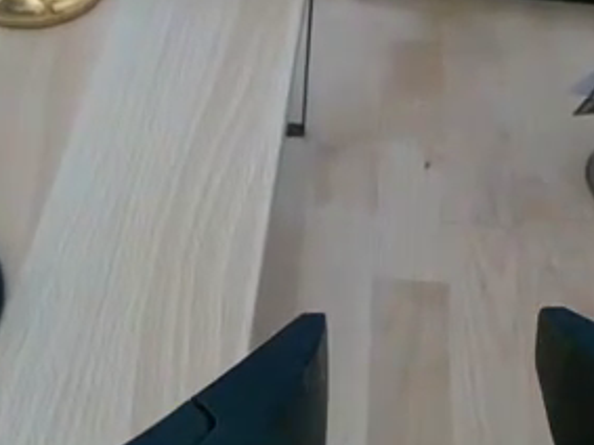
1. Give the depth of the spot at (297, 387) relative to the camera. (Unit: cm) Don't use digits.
Eight centimetres
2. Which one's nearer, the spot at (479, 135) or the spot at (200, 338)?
The spot at (200, 338)
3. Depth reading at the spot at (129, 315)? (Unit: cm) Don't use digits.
Twenty-five centimetres
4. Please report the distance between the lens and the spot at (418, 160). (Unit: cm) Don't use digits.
Forty-seven centimetres
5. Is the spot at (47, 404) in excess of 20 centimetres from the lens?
Yes
